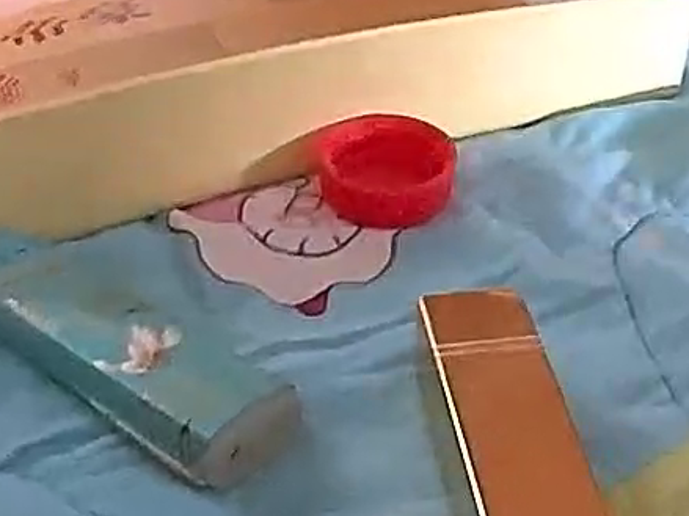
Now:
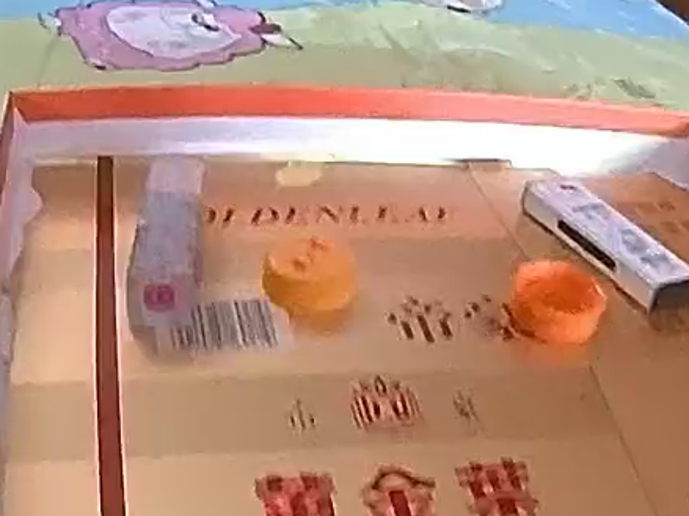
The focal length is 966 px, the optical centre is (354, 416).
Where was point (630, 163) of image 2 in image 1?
out of view
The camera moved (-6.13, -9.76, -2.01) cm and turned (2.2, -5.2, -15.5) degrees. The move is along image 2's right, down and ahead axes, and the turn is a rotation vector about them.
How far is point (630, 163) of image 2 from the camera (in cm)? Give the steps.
In image 1: out of view, so can't triangulate
Depth by eye ~ 40.3 cm
